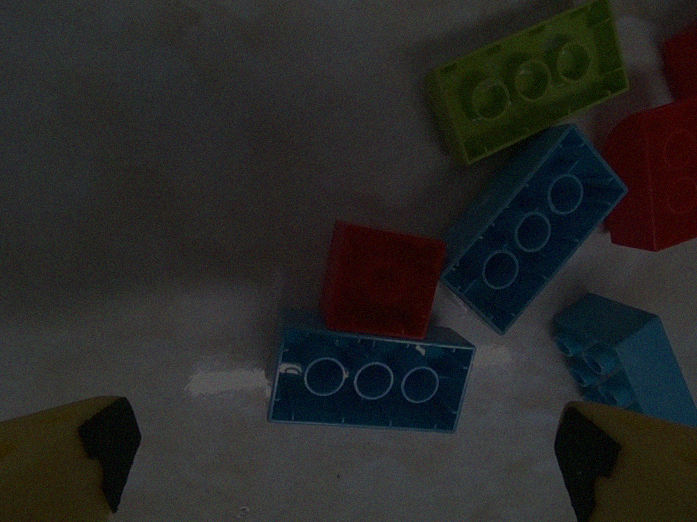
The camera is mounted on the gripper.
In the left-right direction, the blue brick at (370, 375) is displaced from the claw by 0.9 cm right.
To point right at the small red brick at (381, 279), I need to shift 1.1 cm right and 0.9 cm up.
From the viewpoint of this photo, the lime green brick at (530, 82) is 14.2 cm away.
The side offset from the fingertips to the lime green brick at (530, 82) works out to 6.2 cm right.
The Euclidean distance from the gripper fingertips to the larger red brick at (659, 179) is 13.4 cm.
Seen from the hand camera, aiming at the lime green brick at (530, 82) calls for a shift up.
